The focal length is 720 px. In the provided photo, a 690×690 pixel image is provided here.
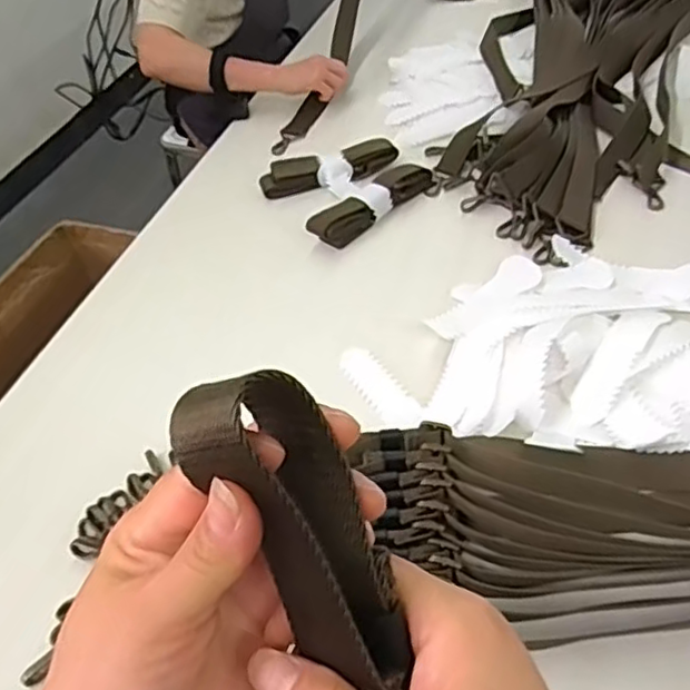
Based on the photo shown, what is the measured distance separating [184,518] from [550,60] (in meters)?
1.12

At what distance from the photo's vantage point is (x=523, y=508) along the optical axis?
24.36 inches

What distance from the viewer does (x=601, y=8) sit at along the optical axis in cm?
125.2

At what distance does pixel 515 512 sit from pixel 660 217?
481 millimetres

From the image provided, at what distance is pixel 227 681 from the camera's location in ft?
0.80

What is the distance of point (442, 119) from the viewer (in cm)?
109.0

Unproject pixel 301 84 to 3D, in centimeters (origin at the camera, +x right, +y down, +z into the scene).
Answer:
(-7.0, -41.9, 114.2)

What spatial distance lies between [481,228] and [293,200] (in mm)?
262

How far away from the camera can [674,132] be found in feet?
3.33

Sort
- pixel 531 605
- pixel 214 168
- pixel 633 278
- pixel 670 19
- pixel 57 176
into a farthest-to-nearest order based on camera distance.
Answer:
pixel 57 176 > pixel 670 19 > pixel 214 168 > pixel 633 278 > pixel 531 605

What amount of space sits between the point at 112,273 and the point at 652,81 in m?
0.86

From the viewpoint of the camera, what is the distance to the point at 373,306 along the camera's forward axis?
2.756ft

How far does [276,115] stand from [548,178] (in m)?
0.47

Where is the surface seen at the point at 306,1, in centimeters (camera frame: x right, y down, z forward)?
(-12.7, -113.7, 235.1)

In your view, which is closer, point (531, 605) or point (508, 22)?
point (531, 605)

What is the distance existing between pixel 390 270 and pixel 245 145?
383 mm

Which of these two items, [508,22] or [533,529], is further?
[508,22]

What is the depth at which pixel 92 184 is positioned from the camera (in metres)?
2.32

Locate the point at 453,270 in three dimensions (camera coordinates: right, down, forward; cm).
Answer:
(13.2, -9.0, 86.8)

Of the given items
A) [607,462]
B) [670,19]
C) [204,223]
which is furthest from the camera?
[670,19]

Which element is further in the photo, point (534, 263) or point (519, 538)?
point (534, 263)

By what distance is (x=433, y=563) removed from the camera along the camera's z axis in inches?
22.69

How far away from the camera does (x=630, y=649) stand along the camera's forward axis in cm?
54.2
